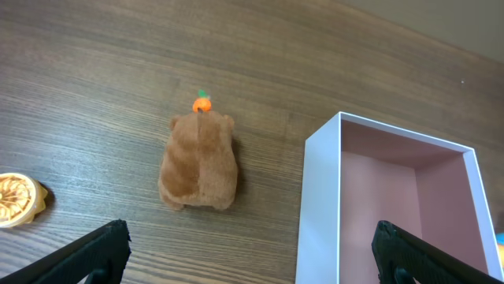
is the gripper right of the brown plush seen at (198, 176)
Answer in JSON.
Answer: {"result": true}
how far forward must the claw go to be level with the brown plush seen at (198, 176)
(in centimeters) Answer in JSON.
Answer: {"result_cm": 12.6}
